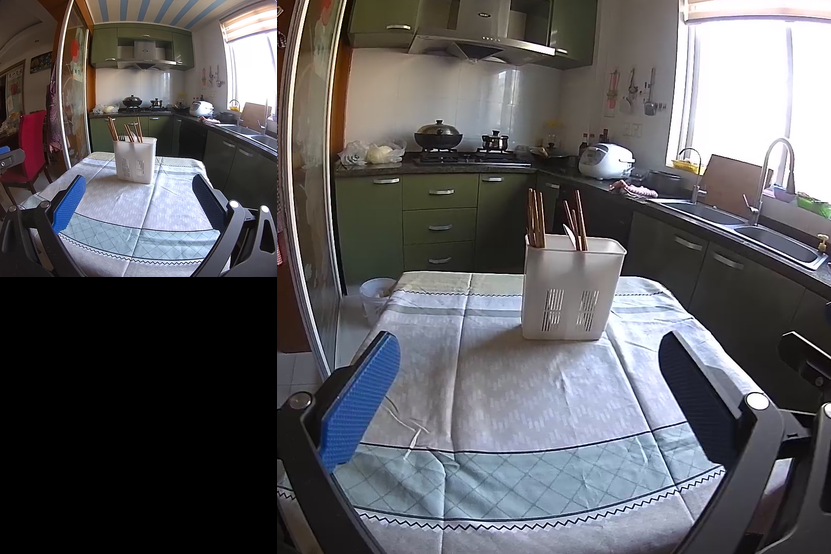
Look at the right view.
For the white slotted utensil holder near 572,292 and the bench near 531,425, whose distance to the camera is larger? The white slotted utensil holder.
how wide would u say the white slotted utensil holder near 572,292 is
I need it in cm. Approximately 13.7 cm.
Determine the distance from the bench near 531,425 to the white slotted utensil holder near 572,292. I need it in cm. Approximately 19.9 cm.
